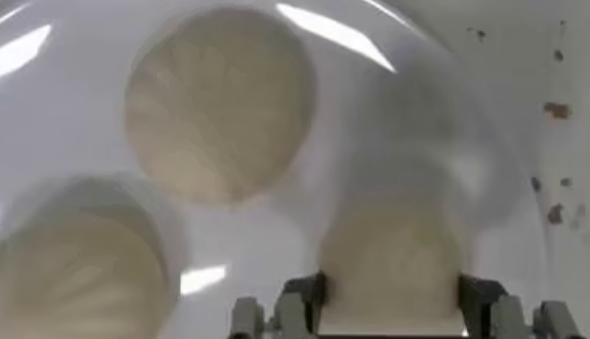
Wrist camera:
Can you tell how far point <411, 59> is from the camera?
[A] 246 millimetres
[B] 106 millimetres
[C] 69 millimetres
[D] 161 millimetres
A
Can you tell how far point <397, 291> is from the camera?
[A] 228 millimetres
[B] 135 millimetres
A
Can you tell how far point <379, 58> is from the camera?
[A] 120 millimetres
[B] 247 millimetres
B
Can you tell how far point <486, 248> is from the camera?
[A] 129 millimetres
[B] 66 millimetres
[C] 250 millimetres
C
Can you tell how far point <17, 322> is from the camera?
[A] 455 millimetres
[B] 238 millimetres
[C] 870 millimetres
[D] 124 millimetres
B
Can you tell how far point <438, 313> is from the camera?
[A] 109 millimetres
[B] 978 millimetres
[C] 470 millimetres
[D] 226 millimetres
D
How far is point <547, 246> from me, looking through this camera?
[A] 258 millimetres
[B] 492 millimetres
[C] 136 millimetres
A
